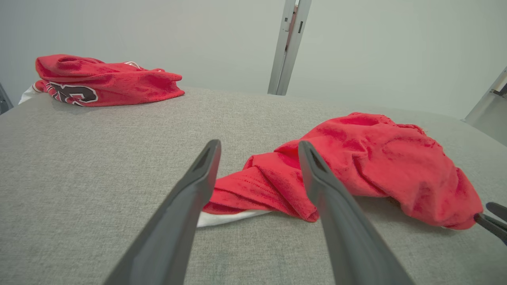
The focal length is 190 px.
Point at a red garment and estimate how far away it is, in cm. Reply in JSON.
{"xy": [83, 81], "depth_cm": 26.6}
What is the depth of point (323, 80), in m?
0.74
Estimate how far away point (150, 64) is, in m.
0.65
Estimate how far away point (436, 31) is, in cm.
65.7
